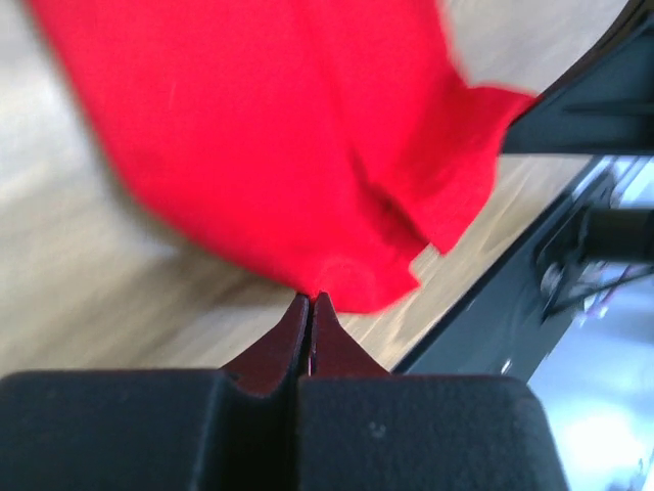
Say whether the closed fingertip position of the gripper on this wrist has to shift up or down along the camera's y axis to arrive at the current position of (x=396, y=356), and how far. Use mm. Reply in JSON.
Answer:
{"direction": "down", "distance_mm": 52}

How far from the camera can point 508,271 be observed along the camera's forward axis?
0.34 m

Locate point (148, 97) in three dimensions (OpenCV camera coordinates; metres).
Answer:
(-0.072, -0.061, 0.158)

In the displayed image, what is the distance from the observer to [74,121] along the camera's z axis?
0.476 feet

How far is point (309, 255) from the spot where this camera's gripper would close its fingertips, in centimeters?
5.9

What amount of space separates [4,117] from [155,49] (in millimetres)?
59

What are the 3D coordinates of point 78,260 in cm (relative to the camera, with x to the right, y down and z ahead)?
(-9.5, 0.4, 15.0)

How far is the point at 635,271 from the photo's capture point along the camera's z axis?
37.4 centimetres

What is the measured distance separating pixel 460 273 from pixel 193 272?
20.3 cm

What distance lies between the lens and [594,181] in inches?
17.29

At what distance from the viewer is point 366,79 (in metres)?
0.23

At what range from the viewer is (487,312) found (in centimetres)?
32.9

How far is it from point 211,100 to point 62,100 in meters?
0.06

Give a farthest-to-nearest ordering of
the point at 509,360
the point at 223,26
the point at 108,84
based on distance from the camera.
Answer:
the point at 509,360, the point at 223,26, the point at 108,84

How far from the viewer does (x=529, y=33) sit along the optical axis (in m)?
0.34

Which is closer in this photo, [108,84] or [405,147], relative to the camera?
[108,84]

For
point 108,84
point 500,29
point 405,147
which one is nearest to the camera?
point 108,84

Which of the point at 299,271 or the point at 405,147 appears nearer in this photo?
the point at 299,271

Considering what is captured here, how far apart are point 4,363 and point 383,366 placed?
194mm

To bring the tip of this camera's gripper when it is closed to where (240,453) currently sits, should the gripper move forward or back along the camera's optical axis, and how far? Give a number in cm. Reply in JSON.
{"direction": "back", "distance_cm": 10.3}

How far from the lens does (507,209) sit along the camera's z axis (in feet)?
1.11

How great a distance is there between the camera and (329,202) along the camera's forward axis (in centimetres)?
21.5

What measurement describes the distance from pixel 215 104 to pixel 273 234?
0.210 ft

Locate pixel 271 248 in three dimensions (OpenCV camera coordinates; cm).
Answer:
(-2.8, -0.1, 19.1)

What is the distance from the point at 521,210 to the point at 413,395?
1.191ft

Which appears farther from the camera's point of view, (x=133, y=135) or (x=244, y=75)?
(x=244, y=75)

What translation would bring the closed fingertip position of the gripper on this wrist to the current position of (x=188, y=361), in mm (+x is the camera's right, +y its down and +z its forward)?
(-57, 31, 30)
